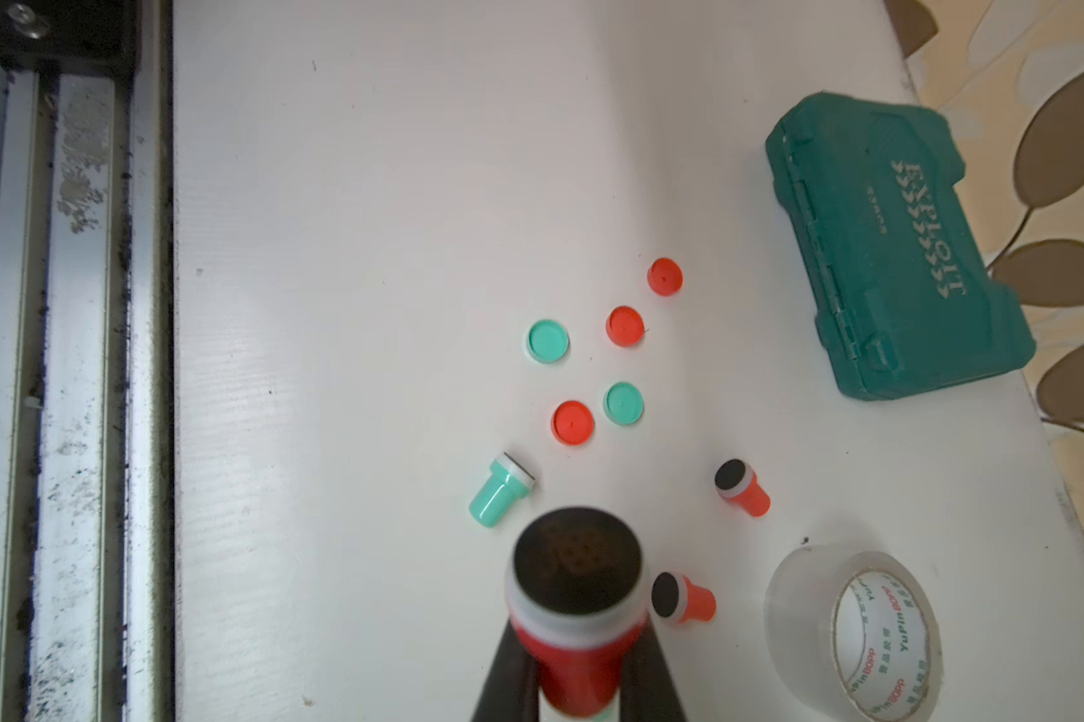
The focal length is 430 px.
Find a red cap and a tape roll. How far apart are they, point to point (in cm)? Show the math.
Red cap: pixel (626, 329), depth ~ 30.4 cm
Tape roll: pixel (854, 643), depth ~ 30.6 cm
Difference across the image ~ 26.2 cm
Depth difference = 30.6 - 30.4 = 0.2 cm
Distance = sqrt(difference across the image**2 + depth difference**2) = sqrt(26.2**2 + 0.2**2) = 26.2 cm
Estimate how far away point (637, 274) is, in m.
0.321
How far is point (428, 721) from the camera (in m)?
0.217
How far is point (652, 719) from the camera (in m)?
0.065
